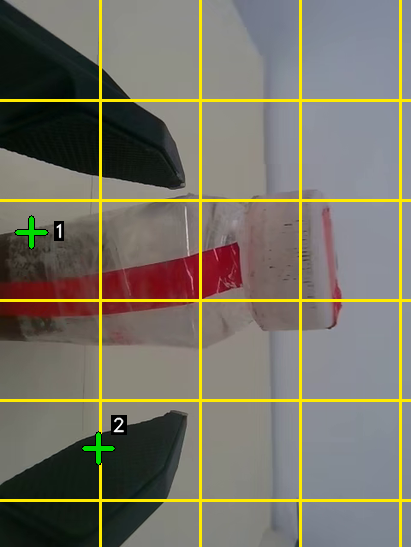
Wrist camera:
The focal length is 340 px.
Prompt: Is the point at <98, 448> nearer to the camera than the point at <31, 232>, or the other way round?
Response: It looks like the point at <98, 448> is nearer.

